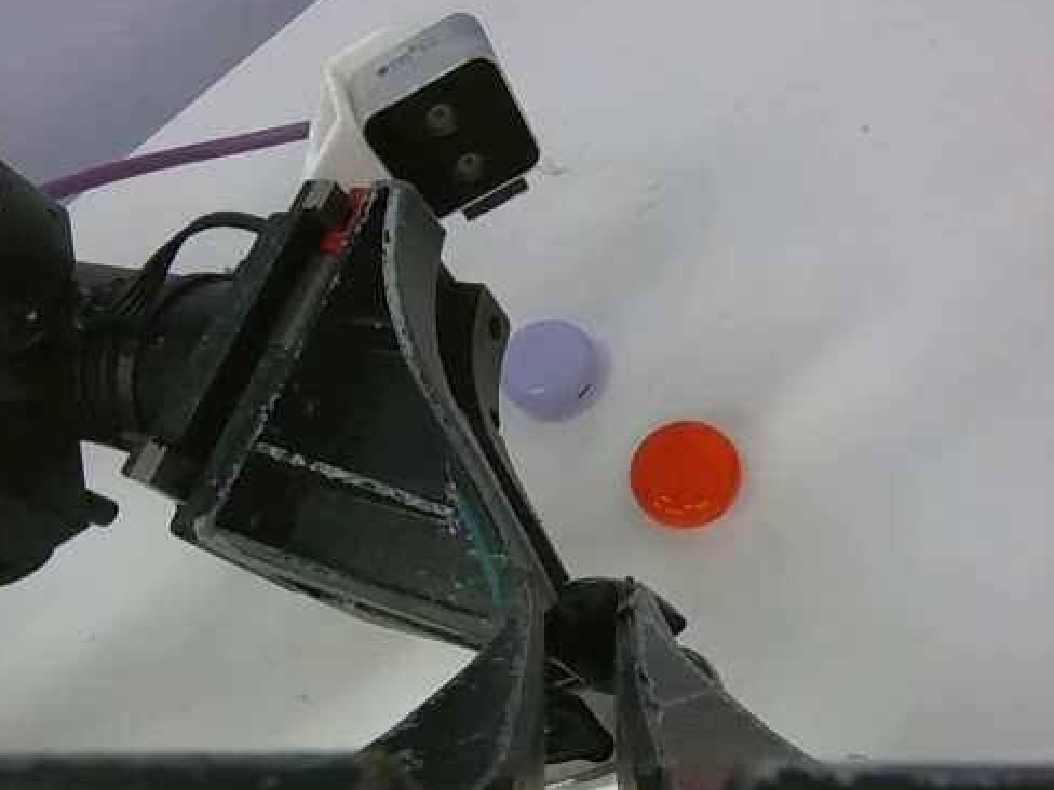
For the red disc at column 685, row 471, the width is 49 millimeters.
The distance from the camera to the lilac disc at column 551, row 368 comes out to 408 millimeters.
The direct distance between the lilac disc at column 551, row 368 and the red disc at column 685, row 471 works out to 89 millimeters.
